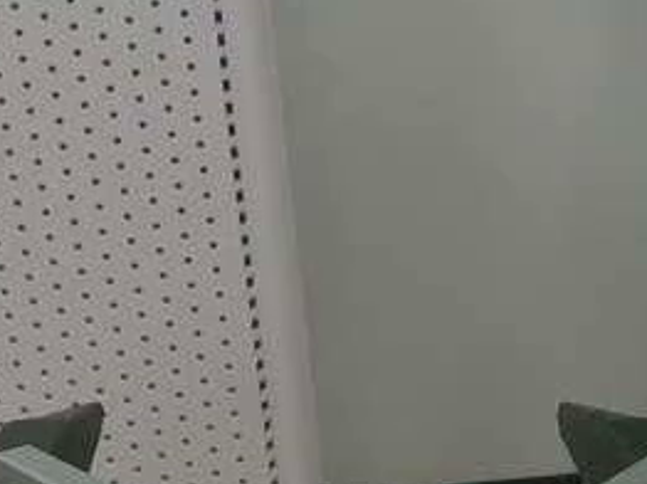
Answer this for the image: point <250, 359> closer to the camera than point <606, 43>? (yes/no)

Yes

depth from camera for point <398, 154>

113.5 cm or so.

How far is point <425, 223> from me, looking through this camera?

The camera is 115.4 cm from point <425, 223>.

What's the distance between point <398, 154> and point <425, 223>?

About 8.8 cm.

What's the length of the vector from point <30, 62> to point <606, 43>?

About 73.4 cm apart.

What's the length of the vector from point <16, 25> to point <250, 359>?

Around 25.5 cm.

